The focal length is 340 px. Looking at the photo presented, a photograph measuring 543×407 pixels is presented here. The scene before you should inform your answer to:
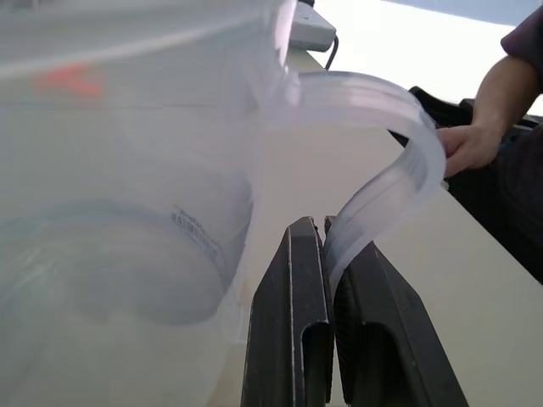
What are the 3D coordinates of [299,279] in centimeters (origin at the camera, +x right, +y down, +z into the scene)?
(0.6, 1.4, 6.3)

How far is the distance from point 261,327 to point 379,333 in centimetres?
2.1

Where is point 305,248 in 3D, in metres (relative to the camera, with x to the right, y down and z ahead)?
(0.008, 0.009, 0.069)

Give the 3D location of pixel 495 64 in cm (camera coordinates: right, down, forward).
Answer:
(41.0, -25.2, 59.4)

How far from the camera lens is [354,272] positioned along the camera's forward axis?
6.6 centimetres

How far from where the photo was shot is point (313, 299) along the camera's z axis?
0.198ft

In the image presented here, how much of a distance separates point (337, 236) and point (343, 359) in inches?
0.96

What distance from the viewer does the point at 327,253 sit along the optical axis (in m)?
0.071

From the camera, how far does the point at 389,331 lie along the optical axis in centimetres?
5.8

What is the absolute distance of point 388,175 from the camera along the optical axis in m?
0.071

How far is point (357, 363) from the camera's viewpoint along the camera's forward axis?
6.1cm

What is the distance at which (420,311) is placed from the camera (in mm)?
62

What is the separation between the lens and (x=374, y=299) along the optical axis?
6.2 centimetres

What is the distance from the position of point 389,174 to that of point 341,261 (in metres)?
0.021

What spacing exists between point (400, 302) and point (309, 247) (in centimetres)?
2.0

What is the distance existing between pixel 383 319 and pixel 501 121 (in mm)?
618

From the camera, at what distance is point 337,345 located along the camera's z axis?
2.58 inches
